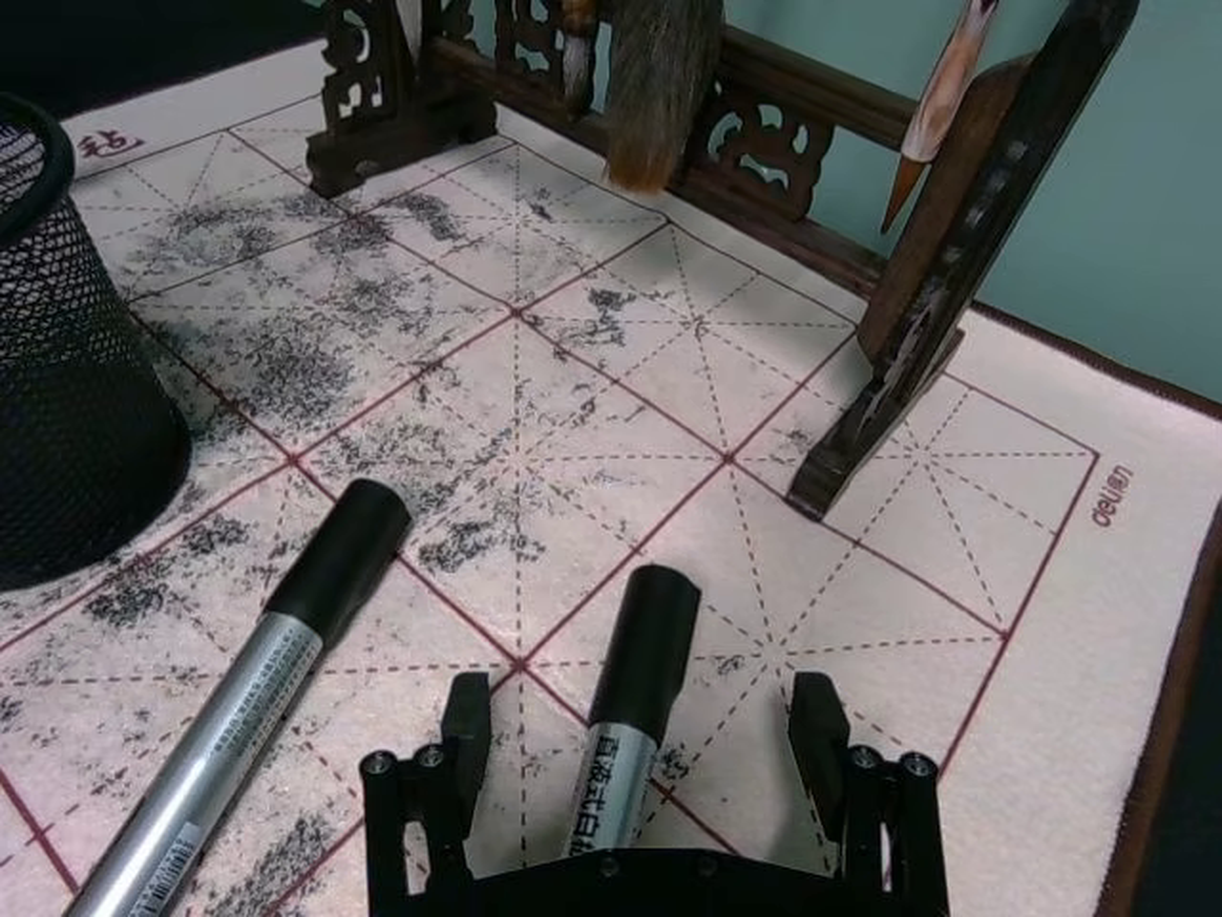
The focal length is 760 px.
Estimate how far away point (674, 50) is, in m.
0.206
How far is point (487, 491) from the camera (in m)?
0.232
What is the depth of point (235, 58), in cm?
40.6
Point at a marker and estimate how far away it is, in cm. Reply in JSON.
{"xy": [142, 870], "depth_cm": 14.6}
